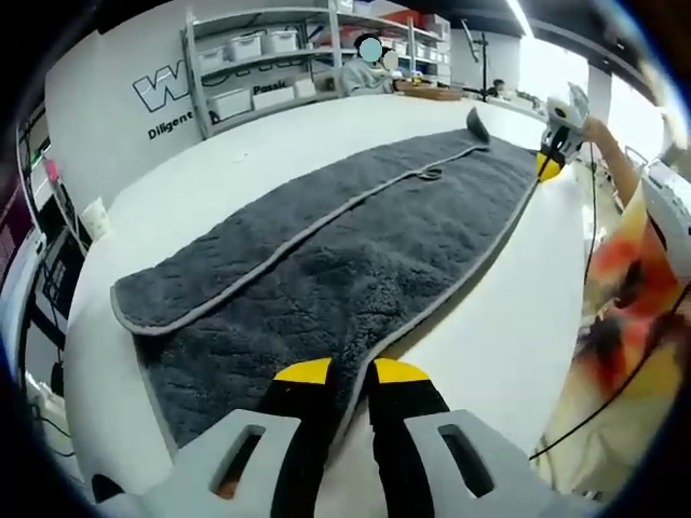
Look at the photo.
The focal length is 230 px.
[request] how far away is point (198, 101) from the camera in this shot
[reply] Somewhere near 158 cm.
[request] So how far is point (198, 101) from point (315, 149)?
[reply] I'd say 242 cm.
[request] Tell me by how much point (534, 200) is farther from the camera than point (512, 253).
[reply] Estimated 6 cm.
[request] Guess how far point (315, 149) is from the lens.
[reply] That's 38 cm.
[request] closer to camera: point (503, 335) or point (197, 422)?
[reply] That would be point (197, 422).
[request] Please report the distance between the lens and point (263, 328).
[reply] Close to 14 cm.
